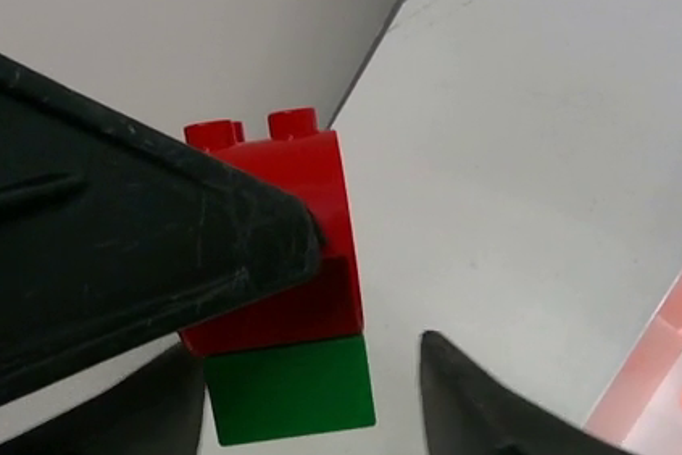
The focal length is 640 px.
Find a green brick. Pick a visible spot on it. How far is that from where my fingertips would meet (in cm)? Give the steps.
Where the fingertips would meet: at (312, 347), depth ≈ 14.9 cm
Green brick: at (302, 389), depth ≈ 12.0 cm
Ahead = object depth − fingertip depth = 12.0 − 14.9 = -2.9 cm
Right of the fingertips ≈ -0.1 cm
Down from the fingertips ≈ 0.4 cm
Distance = √(ahead² + right² + down²) = √((-2.9)² + (-0.1)² + 0.4²) = 2.9 cm
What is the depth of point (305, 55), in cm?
67.0
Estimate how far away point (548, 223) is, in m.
0.378
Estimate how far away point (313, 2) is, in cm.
65.7
